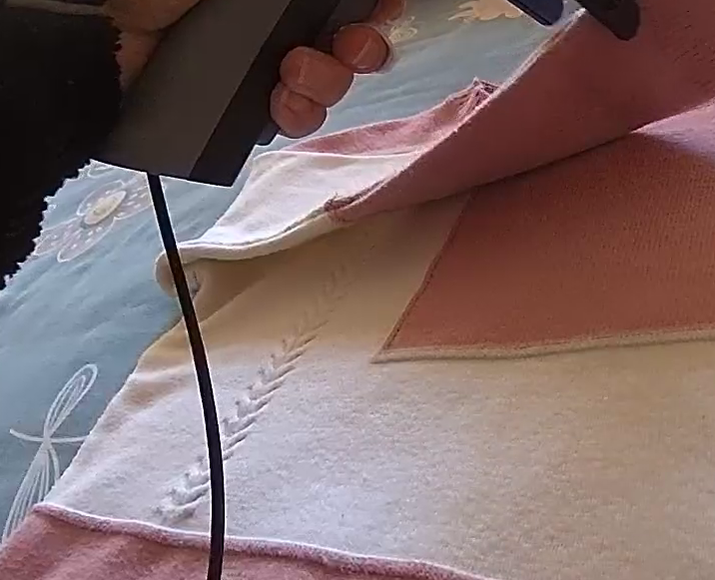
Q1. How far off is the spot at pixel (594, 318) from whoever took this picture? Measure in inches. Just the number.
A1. 10.6

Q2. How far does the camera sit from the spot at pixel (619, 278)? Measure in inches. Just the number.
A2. 11.2

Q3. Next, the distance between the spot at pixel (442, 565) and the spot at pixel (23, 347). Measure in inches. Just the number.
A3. 16.6

